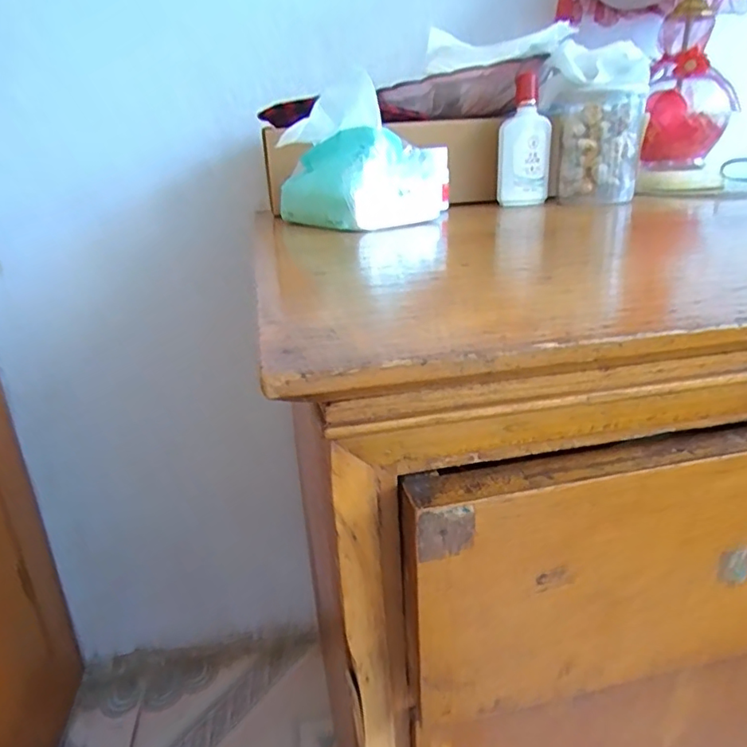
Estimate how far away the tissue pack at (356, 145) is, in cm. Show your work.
Edge pixels: (279, 200), (448, 200)
Real size ≈ 16.0 cm
Size in pixels = 448 − 279 = 169 px
Focal length ≈ 550 px
Distance = focal length × real size ÷ size in pixels = 550 × 16.0 ÷ 169 = 52.1 cm
